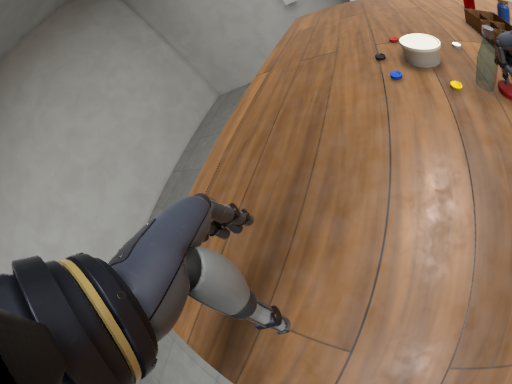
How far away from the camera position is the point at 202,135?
293.4 centimetres

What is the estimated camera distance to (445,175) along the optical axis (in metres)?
0.20

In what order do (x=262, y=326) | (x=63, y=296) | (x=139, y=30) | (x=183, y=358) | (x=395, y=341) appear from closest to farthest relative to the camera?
(x=63, y=296)
(x=262, y=326)
(x=395, y=341)
(x=183, y=358)
(x=139, y=30)

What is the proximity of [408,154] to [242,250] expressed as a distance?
335mm

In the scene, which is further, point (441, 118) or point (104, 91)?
point (104, 91)

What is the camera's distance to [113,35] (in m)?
1.80

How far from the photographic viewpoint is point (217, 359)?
26.0cm

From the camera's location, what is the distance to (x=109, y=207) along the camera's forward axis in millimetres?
2196

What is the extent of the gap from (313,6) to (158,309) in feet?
8.80

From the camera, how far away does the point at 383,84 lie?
346mm

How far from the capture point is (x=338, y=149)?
13.46 inches

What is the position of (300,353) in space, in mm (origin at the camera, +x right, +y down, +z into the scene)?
(61, 222, 207)

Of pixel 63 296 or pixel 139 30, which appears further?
pixel 139 30

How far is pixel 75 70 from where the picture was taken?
1.53m

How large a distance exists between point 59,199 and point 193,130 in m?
2.37

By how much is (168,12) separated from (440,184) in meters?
3.57

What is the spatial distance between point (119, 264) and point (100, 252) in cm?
298.5

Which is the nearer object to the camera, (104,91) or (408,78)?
(408,78)

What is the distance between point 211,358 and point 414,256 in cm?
36.5

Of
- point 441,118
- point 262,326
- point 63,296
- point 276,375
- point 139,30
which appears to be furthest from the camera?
point 139,30

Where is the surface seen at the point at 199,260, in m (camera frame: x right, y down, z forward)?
(-0.028, 0.034, 0.092)

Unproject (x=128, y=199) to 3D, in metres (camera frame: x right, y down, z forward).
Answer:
(-1.789, 0.105, 2.415)

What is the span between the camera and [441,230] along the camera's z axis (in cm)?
17.9
